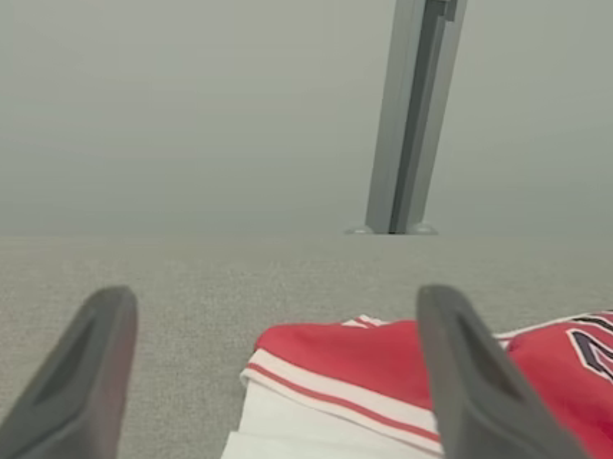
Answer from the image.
Prompt: At what distance from the camera does pixel (x=160, y=359) appear?
Response: 319 millimeters.

Prompt: Which is more close to camera, pixel (x=272, y=201) or pixel (x=78, y=439)?
Response: Pixel (x=78, y=439).

Prompt: Estimate the distance between the camera and pixel (x=264, y=445).
Response: 260 millimeters.

Prompt: How far does pixel (x=214, y=330) lie from the point of view of this shot?
Response: 345 millimeters.

Prompt: Depth-wise, how much farther is pixel (x=481, y=88) than pixel (x=418, y=432)?
Response: 489 millimeters.

Prompt: How far off is pixel (x=264, y=445) from pixel (x=272, y=201)?
Response: 525 millimeters.

Prompt: How far is pixel (x=418, y=432) located from pixel (x=160, y=359)?
Response: 122 millimeters.

